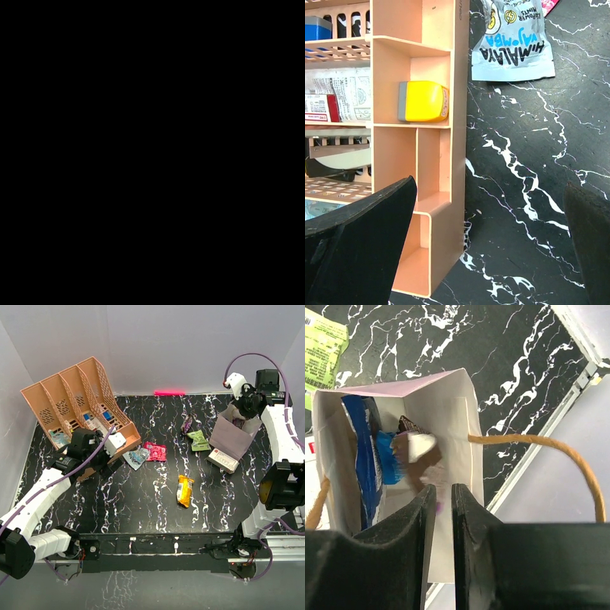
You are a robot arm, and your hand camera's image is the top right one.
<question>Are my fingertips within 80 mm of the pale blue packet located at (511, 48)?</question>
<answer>no</answer>
